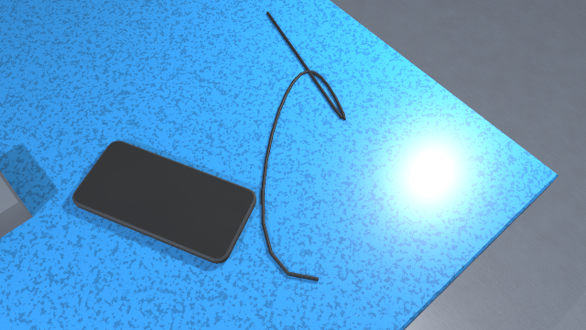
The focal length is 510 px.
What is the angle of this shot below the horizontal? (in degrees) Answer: Approximately 58°
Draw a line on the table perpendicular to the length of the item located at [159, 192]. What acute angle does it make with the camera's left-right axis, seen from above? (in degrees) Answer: Approximately 69°
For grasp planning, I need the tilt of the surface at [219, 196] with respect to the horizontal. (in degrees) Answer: Approximately 0°
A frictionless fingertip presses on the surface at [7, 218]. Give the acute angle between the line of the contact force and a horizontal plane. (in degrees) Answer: Approximately 0°
